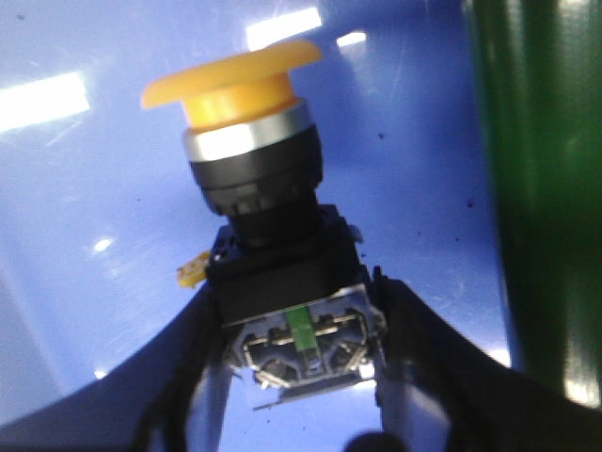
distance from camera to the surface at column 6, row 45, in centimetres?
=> 15.8 cm.
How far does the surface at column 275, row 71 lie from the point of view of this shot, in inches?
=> 3.7 in.
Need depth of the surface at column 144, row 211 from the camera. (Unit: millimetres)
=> 173 mm.
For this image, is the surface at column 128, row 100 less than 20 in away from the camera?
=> Yep.
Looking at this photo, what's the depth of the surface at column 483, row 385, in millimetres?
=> 74 mm.
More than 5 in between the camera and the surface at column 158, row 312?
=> Yep.
